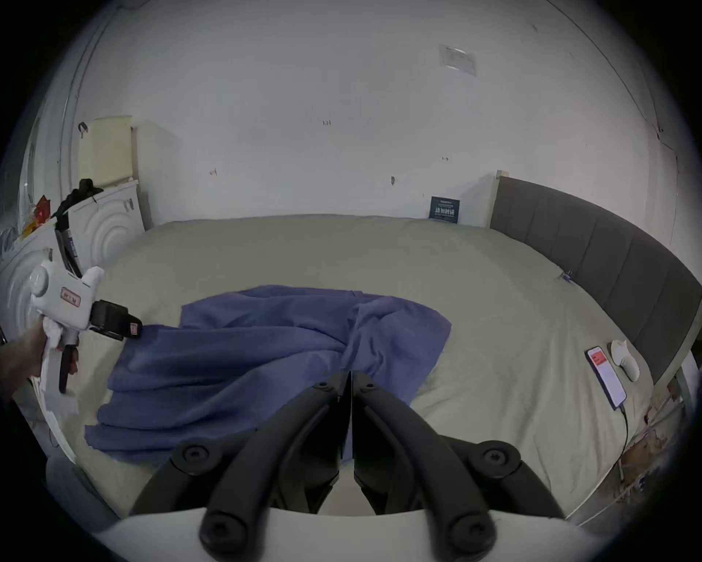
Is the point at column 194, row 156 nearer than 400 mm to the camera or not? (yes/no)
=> No
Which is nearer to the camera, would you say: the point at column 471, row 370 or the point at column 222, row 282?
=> The point at column 471, row 370
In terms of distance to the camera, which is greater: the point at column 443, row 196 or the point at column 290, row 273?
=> The point at column 443, row 196
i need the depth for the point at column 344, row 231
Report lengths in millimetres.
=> About 739 mm
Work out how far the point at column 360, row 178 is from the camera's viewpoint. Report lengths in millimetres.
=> About 952 mm
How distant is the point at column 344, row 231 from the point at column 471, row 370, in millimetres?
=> About 612 mm
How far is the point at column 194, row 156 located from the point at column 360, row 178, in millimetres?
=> About 969 mm
